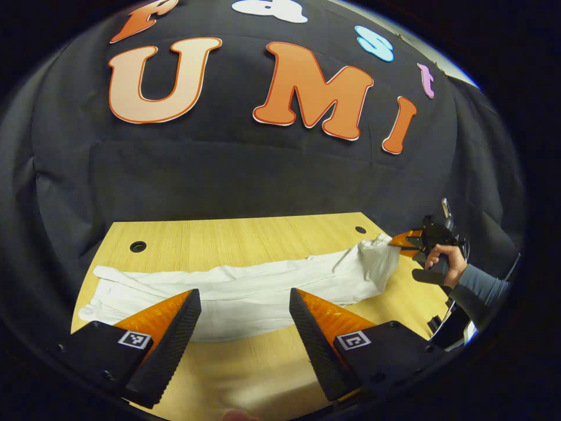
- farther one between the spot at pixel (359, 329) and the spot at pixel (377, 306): spot at pixel (377, 306)
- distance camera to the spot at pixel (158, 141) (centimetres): 41
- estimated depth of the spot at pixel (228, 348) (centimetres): 27
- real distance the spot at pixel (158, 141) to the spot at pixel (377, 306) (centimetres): 82
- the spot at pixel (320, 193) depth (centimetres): 76
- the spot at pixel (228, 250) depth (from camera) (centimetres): 56
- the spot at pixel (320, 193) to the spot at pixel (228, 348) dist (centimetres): 68
